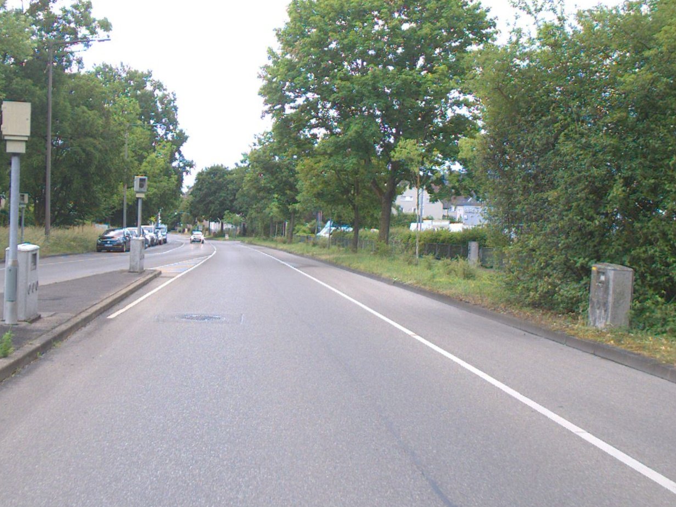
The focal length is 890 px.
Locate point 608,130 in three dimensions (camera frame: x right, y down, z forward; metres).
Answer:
(4.10, -1.79, 13.85)

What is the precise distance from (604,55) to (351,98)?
91.4 ft

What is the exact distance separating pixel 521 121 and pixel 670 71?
2.82 m

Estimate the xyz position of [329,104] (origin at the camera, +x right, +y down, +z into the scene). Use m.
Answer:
(-0.43, -6.88, 42.93)

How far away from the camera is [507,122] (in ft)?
54.1

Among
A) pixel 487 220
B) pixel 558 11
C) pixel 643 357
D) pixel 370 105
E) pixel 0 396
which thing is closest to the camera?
pixel 0 396

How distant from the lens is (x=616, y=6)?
14744 millimetres

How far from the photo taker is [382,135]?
3785cm

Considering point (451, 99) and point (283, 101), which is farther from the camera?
point (283, 101)

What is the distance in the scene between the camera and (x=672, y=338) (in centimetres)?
1222

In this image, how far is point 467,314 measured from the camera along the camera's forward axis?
1698 cm

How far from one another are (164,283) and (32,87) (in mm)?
28363

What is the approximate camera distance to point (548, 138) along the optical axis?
14876 mm

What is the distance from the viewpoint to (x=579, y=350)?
12.1 metres

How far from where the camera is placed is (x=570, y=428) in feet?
23.8

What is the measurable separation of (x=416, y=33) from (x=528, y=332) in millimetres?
26191

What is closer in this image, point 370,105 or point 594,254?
point 594,254

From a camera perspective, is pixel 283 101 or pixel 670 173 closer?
pixel 670 173

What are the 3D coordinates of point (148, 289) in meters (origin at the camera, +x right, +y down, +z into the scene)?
(-4.52, 0.81, 20.98)

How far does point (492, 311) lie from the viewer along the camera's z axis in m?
16.9

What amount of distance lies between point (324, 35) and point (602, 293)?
93.5ft

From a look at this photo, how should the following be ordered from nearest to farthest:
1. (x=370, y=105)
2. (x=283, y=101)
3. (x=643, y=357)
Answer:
(x=643, y=357)
(x=370, y=105)
(x=283, y=101)

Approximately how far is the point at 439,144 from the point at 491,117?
76.9 feet
